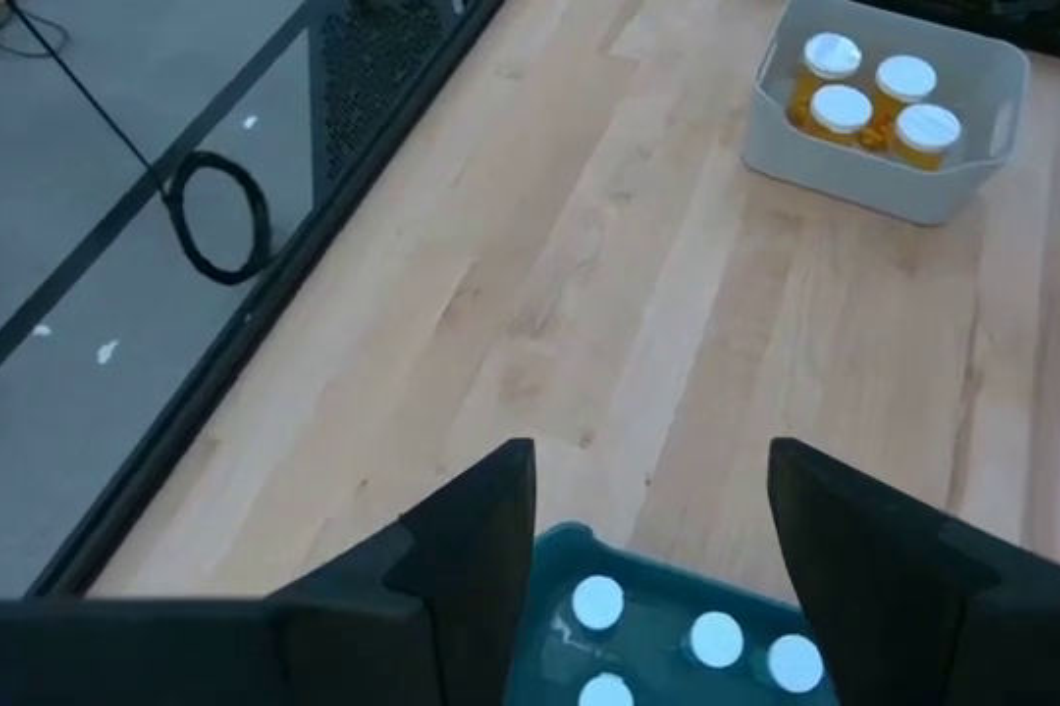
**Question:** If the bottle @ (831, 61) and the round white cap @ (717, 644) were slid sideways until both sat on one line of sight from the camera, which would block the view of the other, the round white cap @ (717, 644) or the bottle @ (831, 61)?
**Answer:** The round white cap

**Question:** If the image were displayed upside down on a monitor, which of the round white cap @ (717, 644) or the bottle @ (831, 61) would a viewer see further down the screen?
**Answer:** The bottle

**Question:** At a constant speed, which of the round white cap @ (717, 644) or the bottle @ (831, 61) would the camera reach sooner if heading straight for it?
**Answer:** The round white cap

